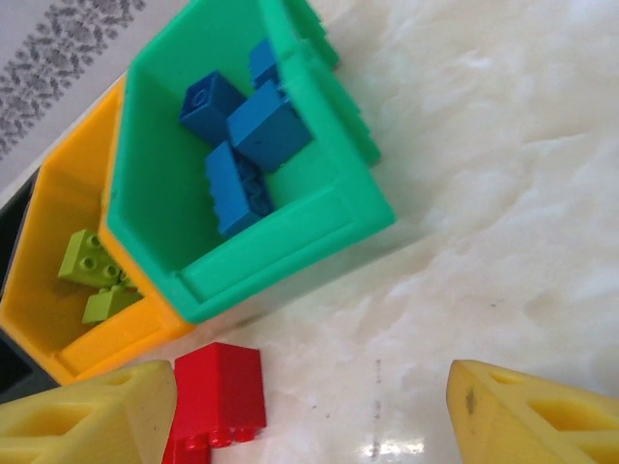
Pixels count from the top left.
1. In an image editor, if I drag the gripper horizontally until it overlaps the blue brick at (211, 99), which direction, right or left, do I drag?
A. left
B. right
A.
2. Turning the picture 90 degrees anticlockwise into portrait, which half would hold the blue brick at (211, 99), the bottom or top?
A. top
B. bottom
B.
